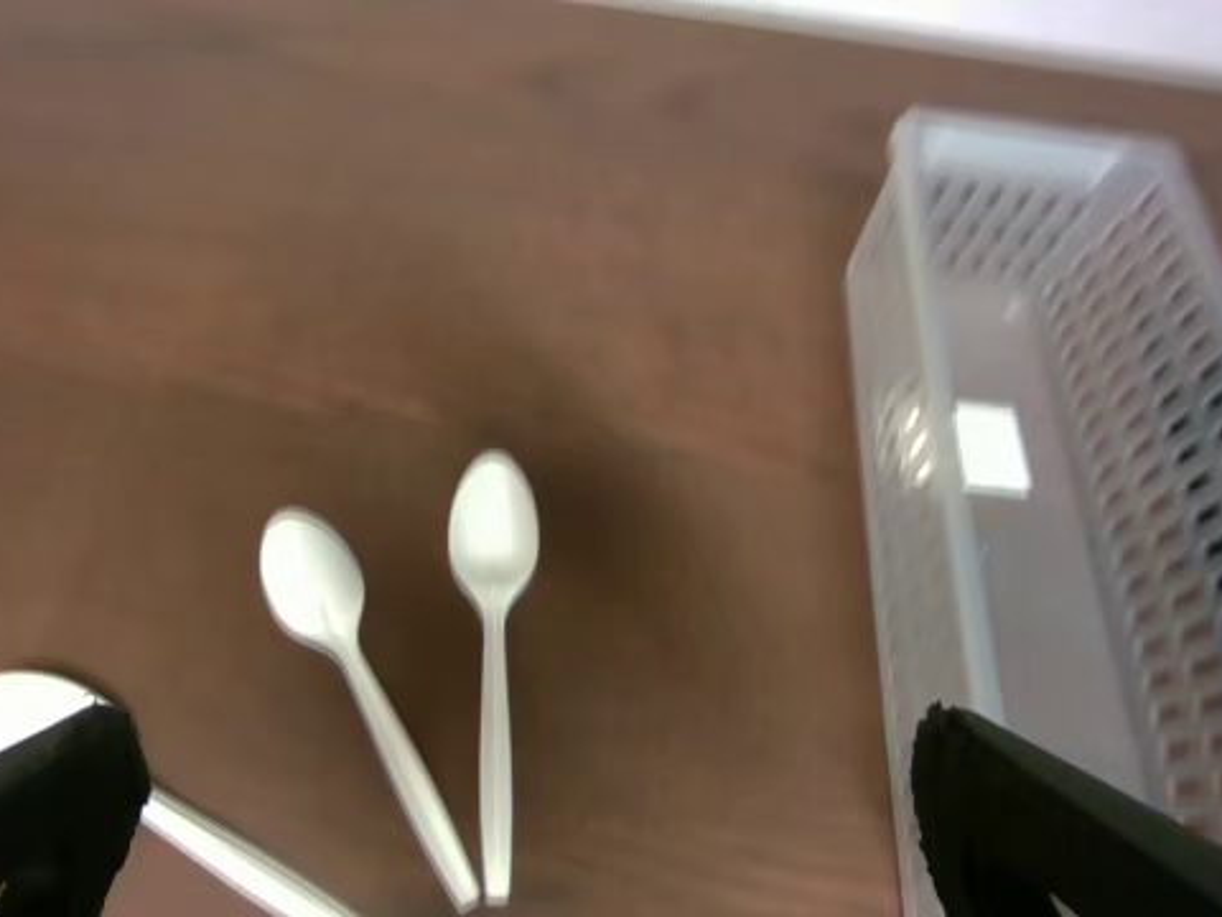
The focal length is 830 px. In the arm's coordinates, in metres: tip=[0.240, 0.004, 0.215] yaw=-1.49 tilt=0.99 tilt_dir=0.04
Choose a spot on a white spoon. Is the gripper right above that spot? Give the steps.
White spoon: at (21, 701)
Where the gripper would land: (464, 881)
Error right in the picture ≈ -0.165 m
Error up in the picture ≈ 0.056 m
Picture right, in the arm's axes = (cos(yaw), sin(yaw)) = (cos(-1.49), sin(-1.49)) = (0.081, -0.997)
Picture up, in the arm's axes = (-sin(yaw), cos(yaw)) = (0.997, 0.081)
Move = error right × picture right + error up × picture up = -0.165 × (0.081, -0.997) + 0.056 × (0.997, 0.081) = (0.042, 0.169) m
Target = tip + move = (0.240, 0.004) + (0.042, 0.169) = (0.282, 0.173) m
Distance to move = √(0.042² + 0.169²) = 0.174 m
Lined up (within 0.02 m)? 0.174 ≥ 0.02, so no
